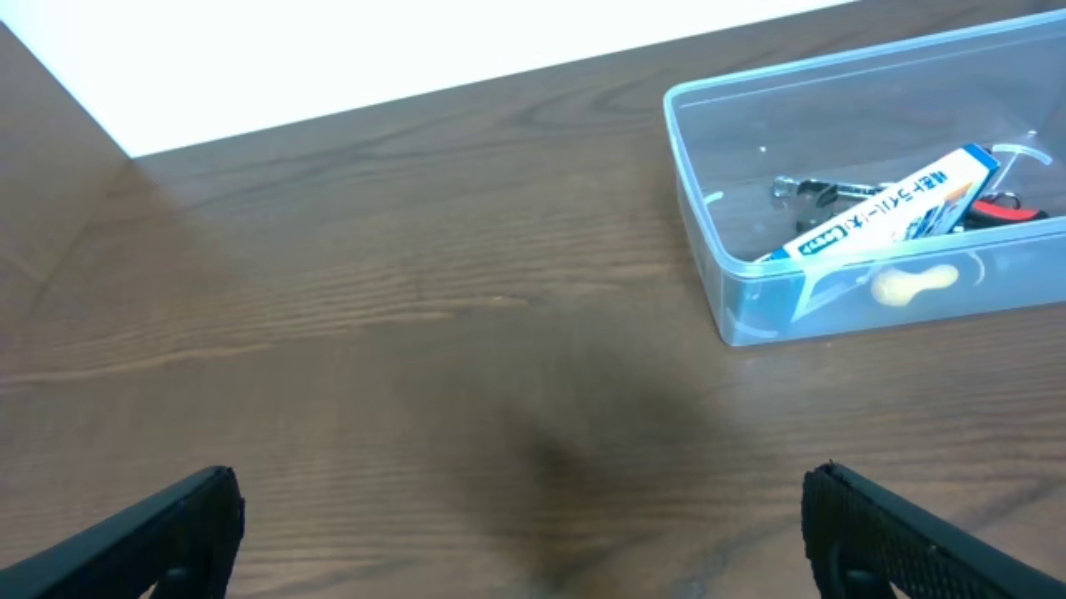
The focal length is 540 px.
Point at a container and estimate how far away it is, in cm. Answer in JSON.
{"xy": [853, 115], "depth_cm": 41.9}
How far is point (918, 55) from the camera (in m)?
0.38
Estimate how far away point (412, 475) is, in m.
0.36
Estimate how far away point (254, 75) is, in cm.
63.3
